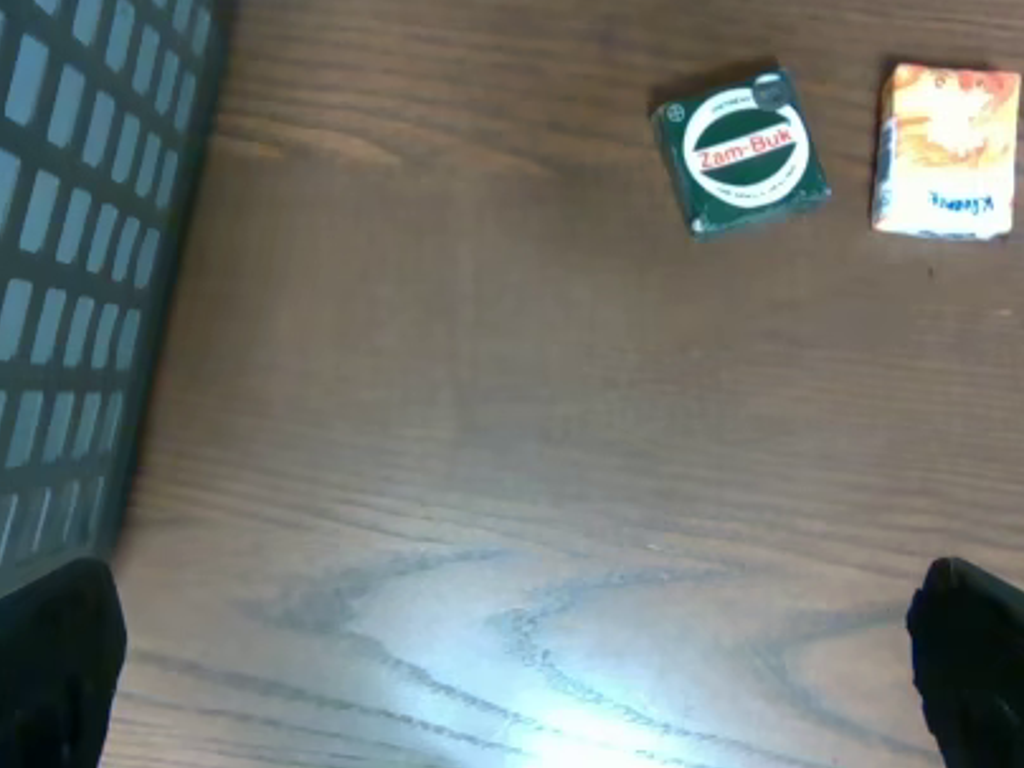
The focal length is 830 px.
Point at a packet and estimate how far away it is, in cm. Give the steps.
Pixel: (944, 191)
Opposite edges: (941, 237), (954, 73)
Apparent size = √((954 - 941)² + (237 - 73)²) = 165 px
True size ≈ 7.5 cm
Depth = focal length × true size / apparent size = 830 × 7.5 / 165 = 37.7 cm
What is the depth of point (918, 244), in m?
0.39
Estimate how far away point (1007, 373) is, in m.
0.38
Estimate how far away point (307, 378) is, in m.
0.40
